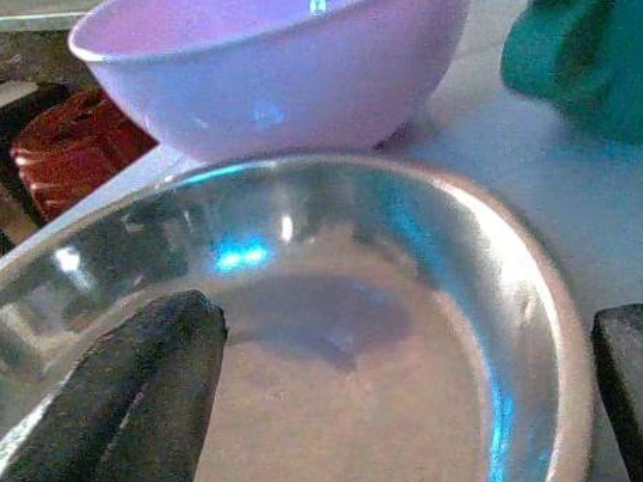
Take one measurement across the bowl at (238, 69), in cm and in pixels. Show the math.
Actual size ≈ 11.5 cm
Edges: (91, 69), (445, 69)
Size in pixels = 445 - 91 = 354 px
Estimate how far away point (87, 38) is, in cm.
20.2
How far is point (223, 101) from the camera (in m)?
0.168
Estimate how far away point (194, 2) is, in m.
0.245
